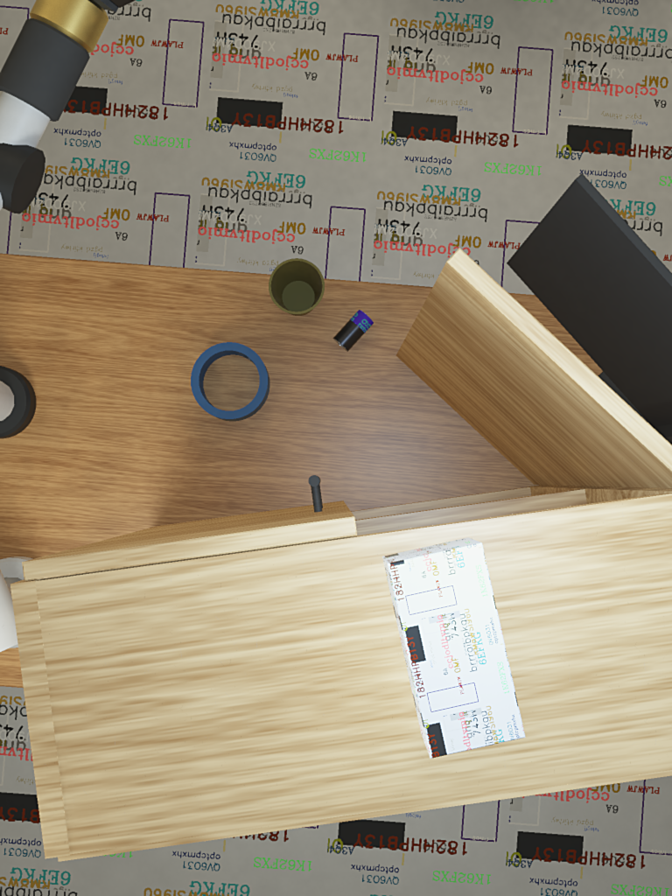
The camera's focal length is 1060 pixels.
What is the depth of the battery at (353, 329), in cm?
134.4
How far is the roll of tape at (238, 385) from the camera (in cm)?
131.5
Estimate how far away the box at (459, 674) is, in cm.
70.0
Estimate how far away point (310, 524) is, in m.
0.77
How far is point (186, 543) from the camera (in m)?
0.77
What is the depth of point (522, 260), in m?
1.24
